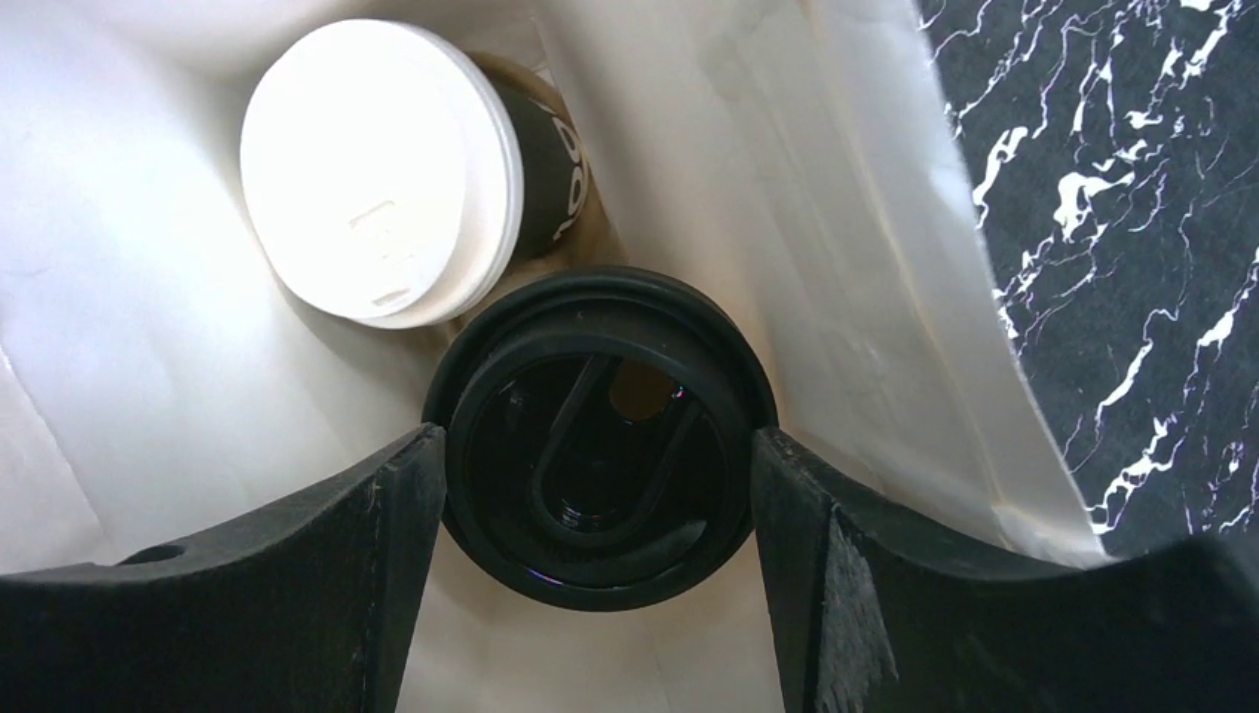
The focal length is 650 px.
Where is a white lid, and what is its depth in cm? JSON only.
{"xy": [382, 177], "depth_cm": 17.9}
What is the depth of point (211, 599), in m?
0.063
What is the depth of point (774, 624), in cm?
12.4
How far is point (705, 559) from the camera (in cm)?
15.2
